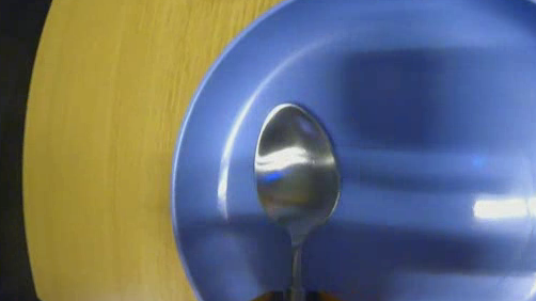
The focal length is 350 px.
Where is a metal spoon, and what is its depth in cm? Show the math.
Pixel: (294, 155)
Opposite edges: (269, 216), (338, 199)
Span in the image = √((338 - 269)² + (216 - 199)²) = 71 px
Physical span ≈ 3.3 cm
Distance from the camera = focal length · physical span / span in the image = 350 · 3.3 / 71 = 16.3 cm
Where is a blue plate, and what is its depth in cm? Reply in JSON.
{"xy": [484, 240], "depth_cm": 12.9}
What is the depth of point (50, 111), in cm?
28.9
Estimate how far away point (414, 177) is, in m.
0.143
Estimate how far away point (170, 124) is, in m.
0.212
